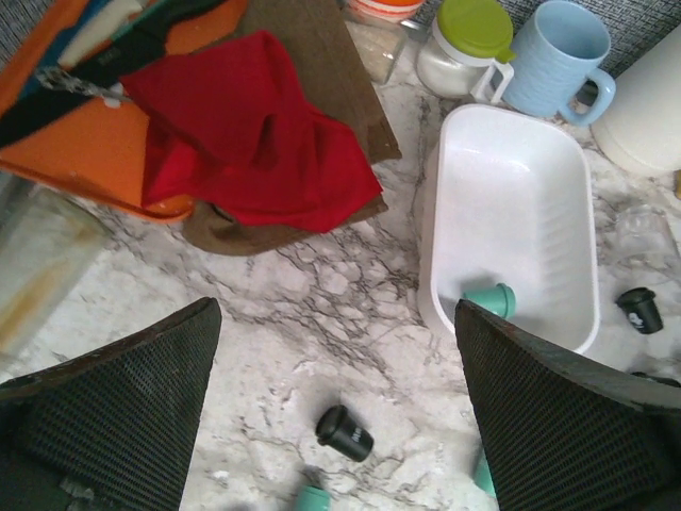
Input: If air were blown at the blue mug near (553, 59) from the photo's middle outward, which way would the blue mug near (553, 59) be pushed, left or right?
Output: right
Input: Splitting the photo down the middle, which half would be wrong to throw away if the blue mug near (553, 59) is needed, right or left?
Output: right
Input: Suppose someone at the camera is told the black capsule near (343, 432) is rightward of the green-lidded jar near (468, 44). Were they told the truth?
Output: no
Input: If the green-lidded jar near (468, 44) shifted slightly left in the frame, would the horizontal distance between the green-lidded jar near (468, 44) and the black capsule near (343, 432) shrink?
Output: yes
